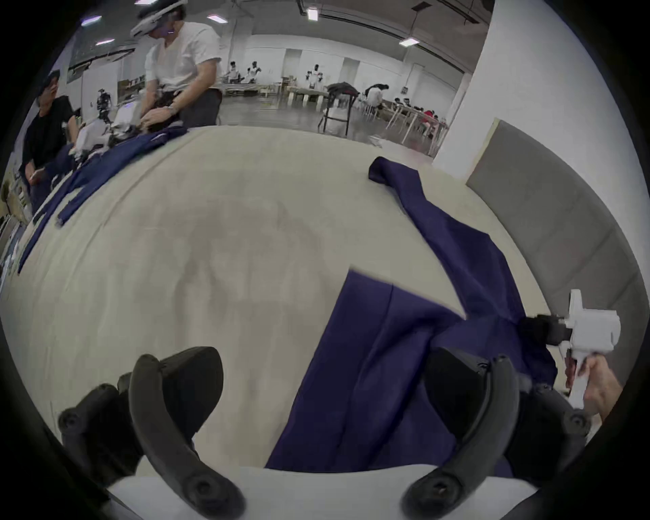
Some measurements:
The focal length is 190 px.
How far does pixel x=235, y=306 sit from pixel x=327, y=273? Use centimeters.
I get 10.2 cm.
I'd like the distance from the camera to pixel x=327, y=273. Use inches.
Roughly 8.3 in from the viewpoint.
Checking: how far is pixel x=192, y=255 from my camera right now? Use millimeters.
It's 185 mm away.
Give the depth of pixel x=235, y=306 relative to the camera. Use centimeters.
It's about 16.4 cm away.
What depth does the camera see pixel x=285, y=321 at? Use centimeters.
It's roughly 16.8 cm from the lens.
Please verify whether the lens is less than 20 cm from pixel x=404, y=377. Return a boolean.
true
